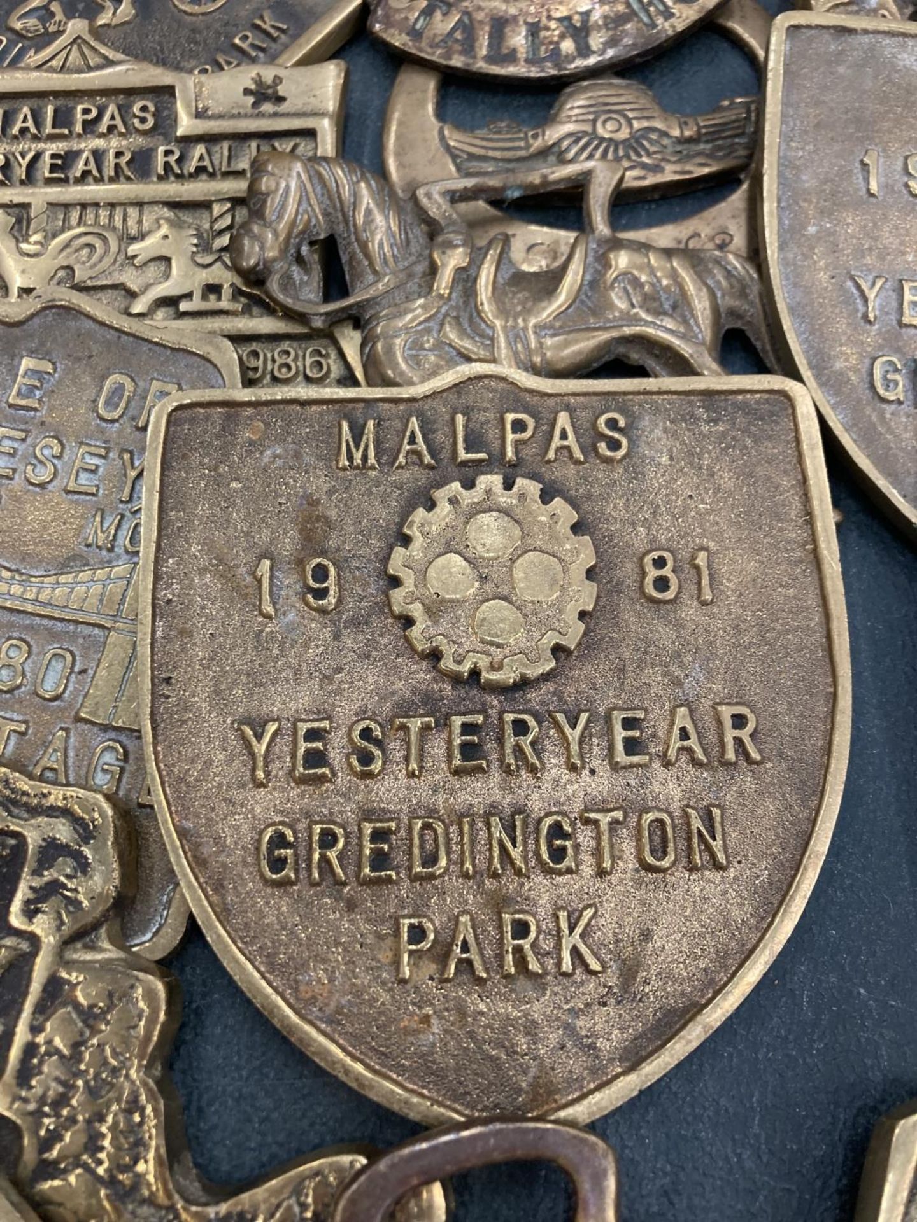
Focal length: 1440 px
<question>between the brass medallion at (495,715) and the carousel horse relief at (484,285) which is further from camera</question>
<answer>The carousel horse relief.</answer>
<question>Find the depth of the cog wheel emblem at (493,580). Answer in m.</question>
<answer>0.162m.</answer>
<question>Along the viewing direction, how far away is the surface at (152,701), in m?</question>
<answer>0.158m.</answer>
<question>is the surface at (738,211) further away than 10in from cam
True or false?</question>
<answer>False.</answer>
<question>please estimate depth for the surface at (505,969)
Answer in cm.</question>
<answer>15.0cm.</answer>
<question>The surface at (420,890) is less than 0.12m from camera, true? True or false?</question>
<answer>False.</answer>
